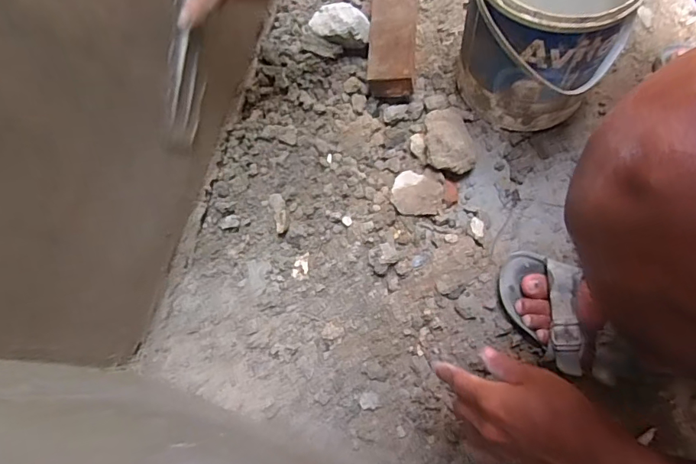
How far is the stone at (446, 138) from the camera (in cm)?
63.3
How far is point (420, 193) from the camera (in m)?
0.609
